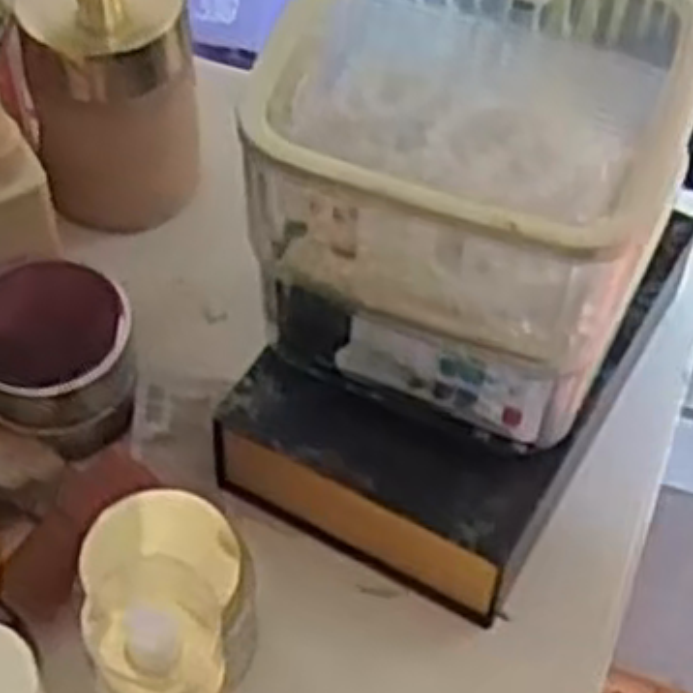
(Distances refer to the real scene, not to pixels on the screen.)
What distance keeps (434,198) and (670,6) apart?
130 millimetres

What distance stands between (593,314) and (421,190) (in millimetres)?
83

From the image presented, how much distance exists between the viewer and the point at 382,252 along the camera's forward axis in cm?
49.7

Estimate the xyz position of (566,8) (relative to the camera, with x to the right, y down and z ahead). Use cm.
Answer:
(8.0, -12.3, 52.4)

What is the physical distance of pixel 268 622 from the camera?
587mm

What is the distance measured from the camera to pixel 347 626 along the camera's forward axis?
597 millimetres

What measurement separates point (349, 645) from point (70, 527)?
0.125m

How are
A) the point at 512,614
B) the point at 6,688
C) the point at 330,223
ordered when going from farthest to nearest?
the point at 512,614
the point at 330,223
the point at 6,688

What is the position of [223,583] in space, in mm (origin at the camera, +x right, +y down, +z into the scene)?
(-47, 90, 540)

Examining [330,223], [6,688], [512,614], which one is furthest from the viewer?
[512,614]

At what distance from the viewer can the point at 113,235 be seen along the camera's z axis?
711 mm

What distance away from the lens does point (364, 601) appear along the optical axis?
60.5 centimetres

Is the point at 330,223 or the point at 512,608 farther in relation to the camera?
the point at 512,608

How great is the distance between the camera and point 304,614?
0.594m

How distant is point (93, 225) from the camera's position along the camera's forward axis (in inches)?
27.97

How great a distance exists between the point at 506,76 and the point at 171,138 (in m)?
0.230

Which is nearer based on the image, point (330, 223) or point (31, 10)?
point (330, 223)

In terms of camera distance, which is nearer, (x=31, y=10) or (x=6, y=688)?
(x=6, y=688)

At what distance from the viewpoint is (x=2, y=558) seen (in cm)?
59.8

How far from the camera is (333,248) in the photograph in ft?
1.655

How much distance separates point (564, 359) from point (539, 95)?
9.2cm

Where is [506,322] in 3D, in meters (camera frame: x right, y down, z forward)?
(0.055, -0.009, 0.500)
